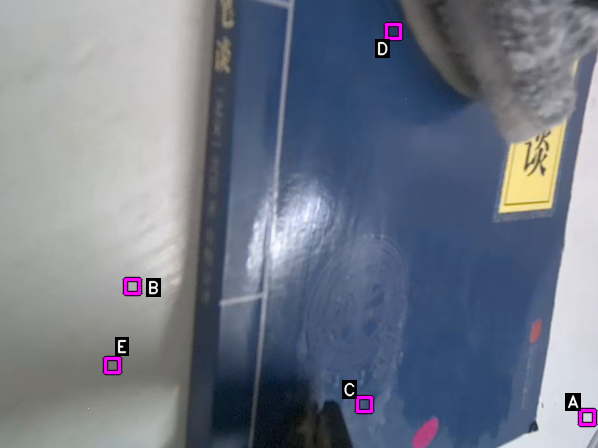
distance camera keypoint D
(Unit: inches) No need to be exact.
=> 3 in
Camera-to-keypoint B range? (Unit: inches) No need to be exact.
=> 3 in
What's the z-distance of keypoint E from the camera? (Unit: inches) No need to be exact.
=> 3 in
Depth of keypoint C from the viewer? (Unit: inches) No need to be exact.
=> 4 in
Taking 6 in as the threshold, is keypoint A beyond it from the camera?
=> Yes
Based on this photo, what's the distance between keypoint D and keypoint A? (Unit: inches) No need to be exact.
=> 10 in
